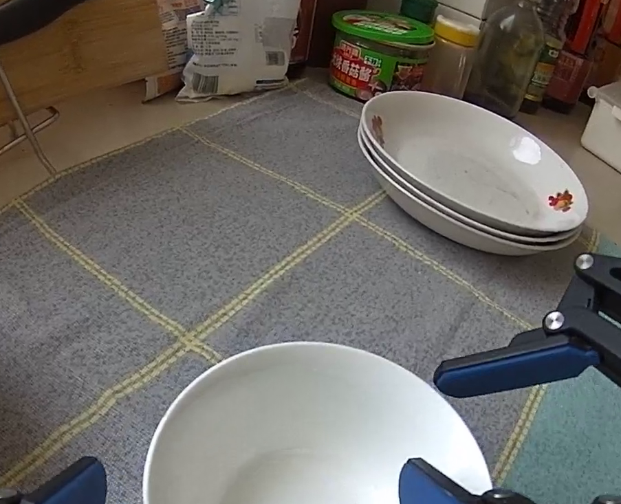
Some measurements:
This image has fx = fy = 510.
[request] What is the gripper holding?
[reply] Nothing clearly held; it's by a white bowl
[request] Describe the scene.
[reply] A counter or table is covered with a grey cloth patterned with yellow lines. A plain white bowl sits in the foreground near the dark gripper parts, and a stack of white dishes with small floral designs is at the upper right. Jars, bottles, a can and a plastic packet stand along the back.
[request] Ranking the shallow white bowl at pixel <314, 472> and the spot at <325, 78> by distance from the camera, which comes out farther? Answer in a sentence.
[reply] Comparing the spot at <325, 78> and the shallow white bowl at pixel <314, 472>, the more distant object is the spot at <325, 78>.
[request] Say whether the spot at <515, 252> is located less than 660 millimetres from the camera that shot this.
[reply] Yep
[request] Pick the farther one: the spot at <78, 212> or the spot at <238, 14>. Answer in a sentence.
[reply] Of the two, the spot at <78, 212> and the spot at <238, 14>, the farther is the spot at <238, 14>.
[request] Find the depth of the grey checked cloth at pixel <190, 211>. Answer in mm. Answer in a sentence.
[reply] From the lens, the grey checked cloth at pixel <190, 211> is about 319 millimetres away.
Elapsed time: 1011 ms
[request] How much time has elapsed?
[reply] The elapsed time is 1011 ms.
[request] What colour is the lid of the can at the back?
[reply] The can's lid is green.
